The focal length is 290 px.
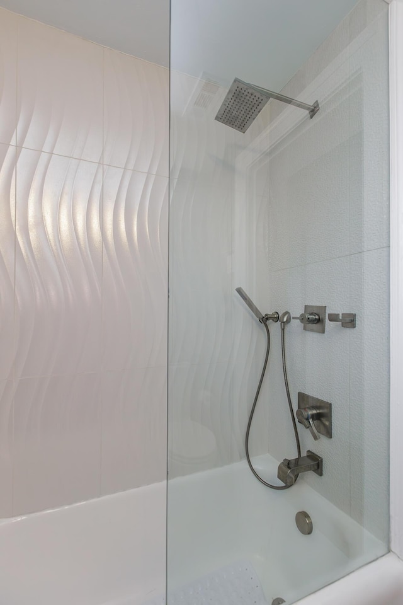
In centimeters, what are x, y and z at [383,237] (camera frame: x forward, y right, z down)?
(86, 53, -19)

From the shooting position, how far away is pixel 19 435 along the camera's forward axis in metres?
1.12

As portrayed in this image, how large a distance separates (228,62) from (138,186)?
0.62m

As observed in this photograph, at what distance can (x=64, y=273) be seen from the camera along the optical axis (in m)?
1.17

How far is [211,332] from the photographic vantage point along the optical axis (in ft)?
2.77

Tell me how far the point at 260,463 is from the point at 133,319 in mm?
743

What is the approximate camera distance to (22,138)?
44.0 inches

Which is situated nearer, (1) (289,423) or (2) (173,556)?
(2) (173,556)

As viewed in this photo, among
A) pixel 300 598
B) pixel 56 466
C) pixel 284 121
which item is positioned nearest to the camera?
pixel 300 598

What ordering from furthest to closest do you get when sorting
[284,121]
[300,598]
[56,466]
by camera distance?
[56,466] → [284,121] → [300,598]

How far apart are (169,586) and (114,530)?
1.98 ft

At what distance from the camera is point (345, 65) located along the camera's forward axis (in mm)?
902

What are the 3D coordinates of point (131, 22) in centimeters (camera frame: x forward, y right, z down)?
(116, -28, -110)

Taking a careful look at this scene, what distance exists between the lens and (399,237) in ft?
2.72

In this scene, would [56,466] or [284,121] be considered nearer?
[284,121]

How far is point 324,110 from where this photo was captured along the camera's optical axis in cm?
93

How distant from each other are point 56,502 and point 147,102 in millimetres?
1729

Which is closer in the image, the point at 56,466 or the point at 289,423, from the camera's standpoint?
the point at 289,423

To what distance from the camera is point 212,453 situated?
850 mm

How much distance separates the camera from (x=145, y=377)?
1.31 m

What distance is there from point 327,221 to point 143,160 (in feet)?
2.79

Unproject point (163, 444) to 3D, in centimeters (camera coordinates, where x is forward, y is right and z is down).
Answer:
(135, -17, 65)

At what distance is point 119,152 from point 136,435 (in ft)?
4.05
